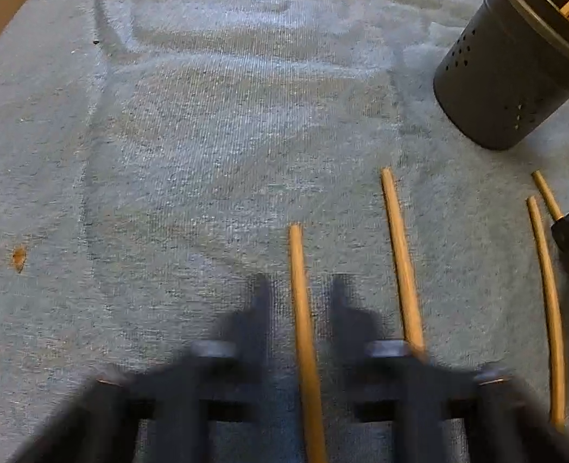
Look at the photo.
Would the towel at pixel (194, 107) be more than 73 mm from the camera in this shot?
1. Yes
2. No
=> 1
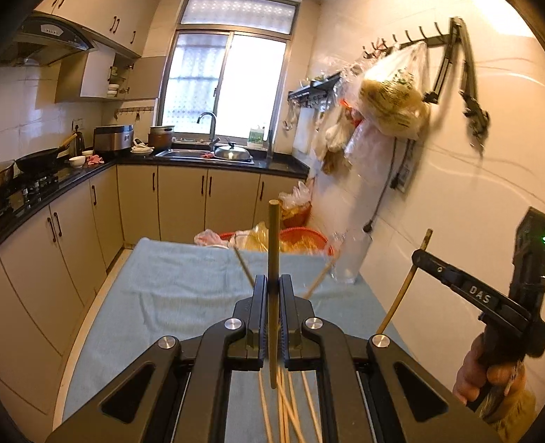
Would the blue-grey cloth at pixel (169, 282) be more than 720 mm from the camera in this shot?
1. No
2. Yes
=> 1
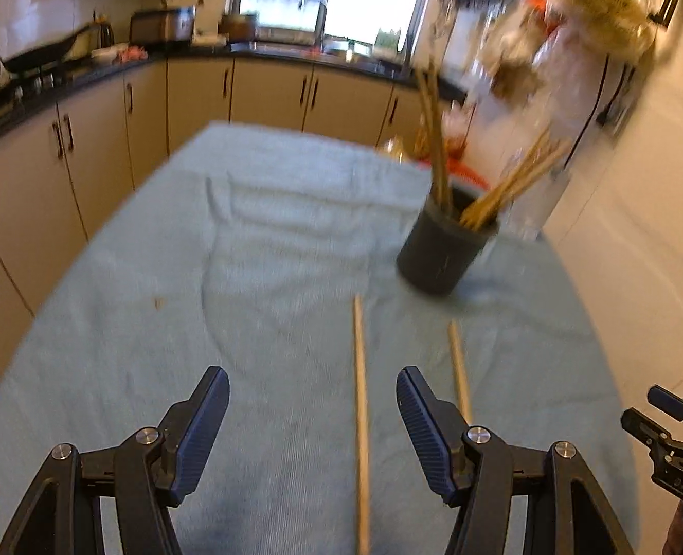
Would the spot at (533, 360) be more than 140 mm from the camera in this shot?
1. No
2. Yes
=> 2
